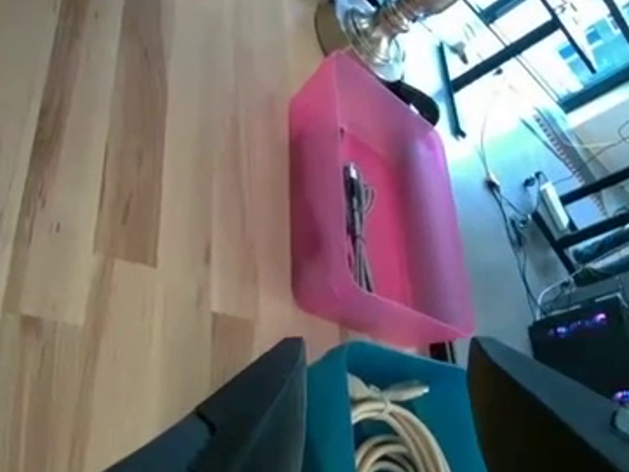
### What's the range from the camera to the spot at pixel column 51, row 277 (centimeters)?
The spot at pixel column 51, row 277 sits about 32.4 centimeters away.

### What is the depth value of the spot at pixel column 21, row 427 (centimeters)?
28.3 centimeters or so.

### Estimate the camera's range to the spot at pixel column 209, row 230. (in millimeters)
428 millimeters from the camera.

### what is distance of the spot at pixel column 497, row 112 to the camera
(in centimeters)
It's 397.4 centimeters away.

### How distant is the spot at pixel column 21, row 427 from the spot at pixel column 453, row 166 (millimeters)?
~2980 millimeters

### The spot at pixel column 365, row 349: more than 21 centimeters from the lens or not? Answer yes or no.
Yes.

